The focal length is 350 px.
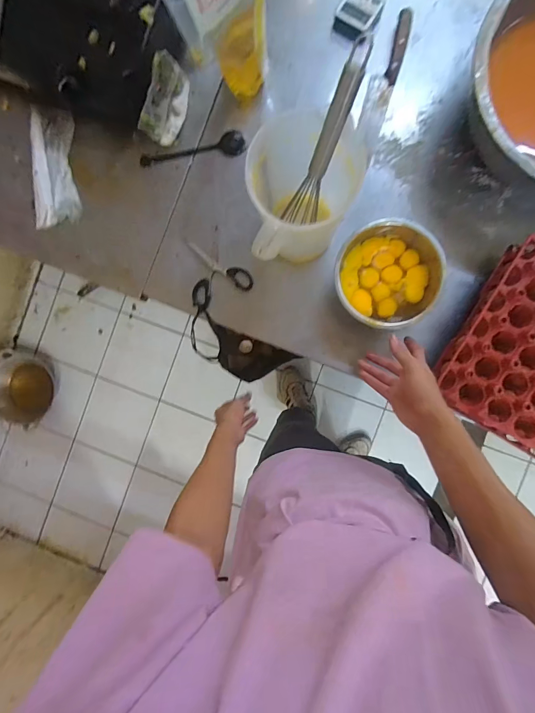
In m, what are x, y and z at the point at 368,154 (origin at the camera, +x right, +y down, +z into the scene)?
(0.184, -0.367, 0.642)

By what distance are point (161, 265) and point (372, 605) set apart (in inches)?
24.15

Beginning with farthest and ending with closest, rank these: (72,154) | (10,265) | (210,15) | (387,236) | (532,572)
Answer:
(10,265) > (72,154) > (387,236) > (210,15) > (532,572)

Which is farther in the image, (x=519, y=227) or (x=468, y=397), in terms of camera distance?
(x=519, y=227)

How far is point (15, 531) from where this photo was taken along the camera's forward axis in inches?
70.62

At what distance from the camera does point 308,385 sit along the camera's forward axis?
153.8 cm

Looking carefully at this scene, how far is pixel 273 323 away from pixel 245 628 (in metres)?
0.504

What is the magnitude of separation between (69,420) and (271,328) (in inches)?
54.78

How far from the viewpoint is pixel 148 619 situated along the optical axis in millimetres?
282

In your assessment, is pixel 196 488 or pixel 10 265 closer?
pixel 196 488

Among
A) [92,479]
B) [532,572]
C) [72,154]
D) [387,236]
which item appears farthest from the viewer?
[92,479]

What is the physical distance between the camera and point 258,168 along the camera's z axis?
0.476 meters

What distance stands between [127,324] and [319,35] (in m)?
1.289

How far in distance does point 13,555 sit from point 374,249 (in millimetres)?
1784

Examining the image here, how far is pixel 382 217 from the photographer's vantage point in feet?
2.138

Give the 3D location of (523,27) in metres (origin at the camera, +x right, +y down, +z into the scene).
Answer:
(0.470, -0.604, 0.648)

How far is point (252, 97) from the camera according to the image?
0.654 metres

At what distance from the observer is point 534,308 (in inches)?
21.13

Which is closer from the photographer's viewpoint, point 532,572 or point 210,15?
point 532,572

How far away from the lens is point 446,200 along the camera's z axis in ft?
2.105

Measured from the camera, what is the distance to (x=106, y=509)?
173.2 cm

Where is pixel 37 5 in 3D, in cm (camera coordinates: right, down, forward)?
(-39.1, -59.8, 60.2)

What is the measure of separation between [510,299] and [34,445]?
1.896 m
